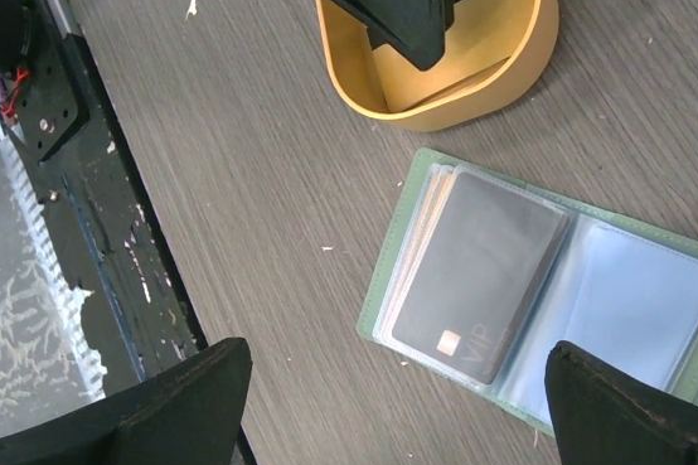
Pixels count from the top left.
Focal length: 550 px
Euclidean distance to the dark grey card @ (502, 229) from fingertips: 0.112 metres
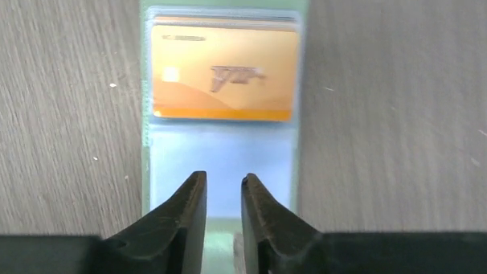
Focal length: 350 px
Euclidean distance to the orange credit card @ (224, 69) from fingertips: 0.082 metres
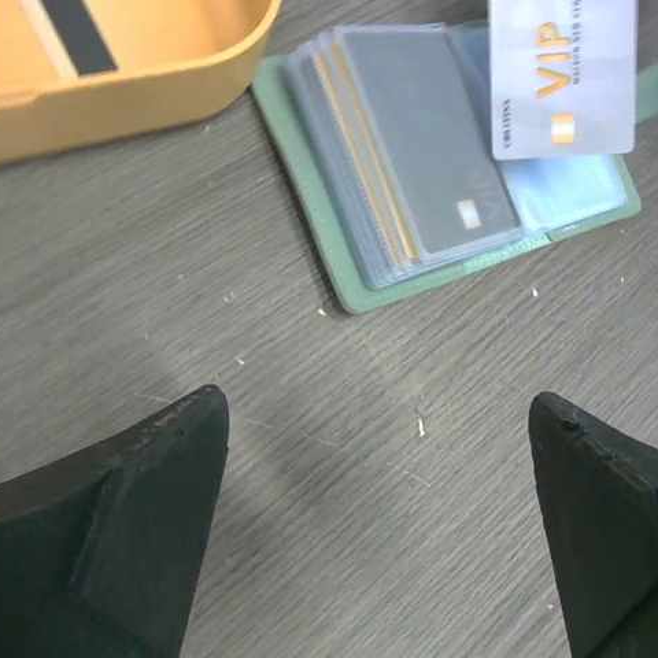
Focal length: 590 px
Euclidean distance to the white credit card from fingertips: 0.160 metres
